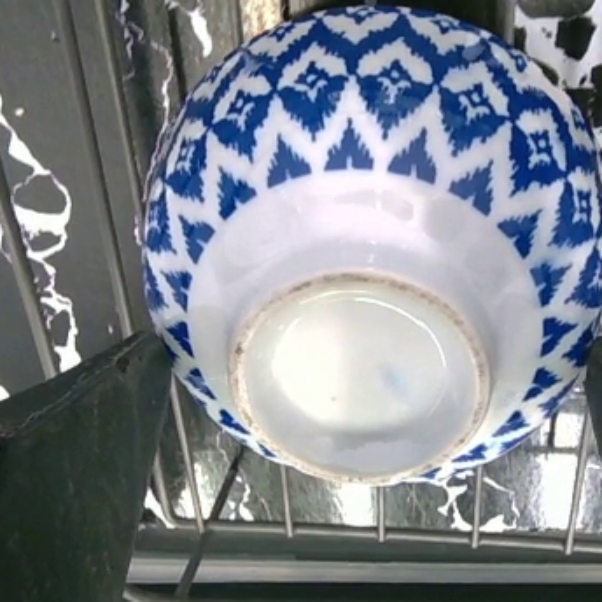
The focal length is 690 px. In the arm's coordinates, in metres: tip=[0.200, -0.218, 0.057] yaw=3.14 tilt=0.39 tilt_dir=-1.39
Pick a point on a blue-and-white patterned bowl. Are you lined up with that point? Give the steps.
Blue-and-white patterned bowl: at (377, 242)
Going straight down, the gripper lands at: (384, 353)
Offset right in the picture ≈ 0.000 m
Offset up in the picture ≈ 0.036 m
Picture right, in the arm's axes = (cos(yaw), sin(yaw)) = (cos(3.14), sin(3.14)) = (-1.000, 0.002)
Picture up, in the arm's axes = (-sin(yaw), cos(yaw)) = (-0.002, -1.000)
Move = offset right × picture right + offset up × picture up = 0.000 × (-1.000, 0.002) + 0.036 × (-0.002, -1.000) = (0.000, -0.036) m
Goal = tip + move = (0.200, -0.218) + (0.000, -0.036) = (0.200, -0.254) m
Distance to move = √(0.000² + (-0.036)²) = 0.036 m
Lined up (within 0.02 m)? 0.036 ≥ 0.02, so no
